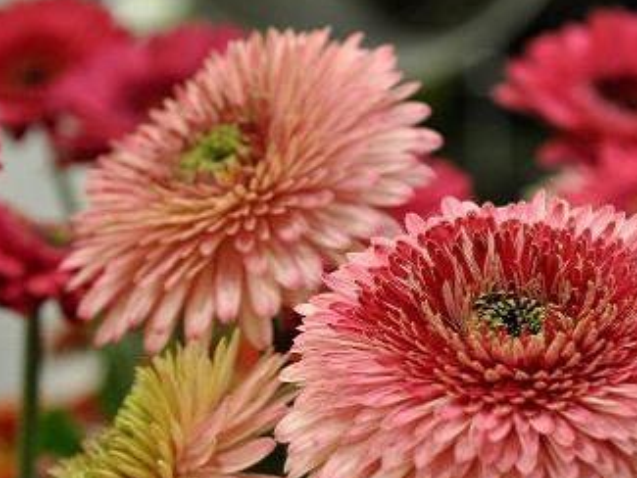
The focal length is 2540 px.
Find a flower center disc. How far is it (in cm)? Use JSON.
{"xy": [510, 312], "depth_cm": 56.4}
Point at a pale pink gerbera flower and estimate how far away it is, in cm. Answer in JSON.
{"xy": [528, 390], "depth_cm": 54.3}
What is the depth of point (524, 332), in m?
0.558
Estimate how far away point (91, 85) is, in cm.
82.6
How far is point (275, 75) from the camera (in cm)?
66.6
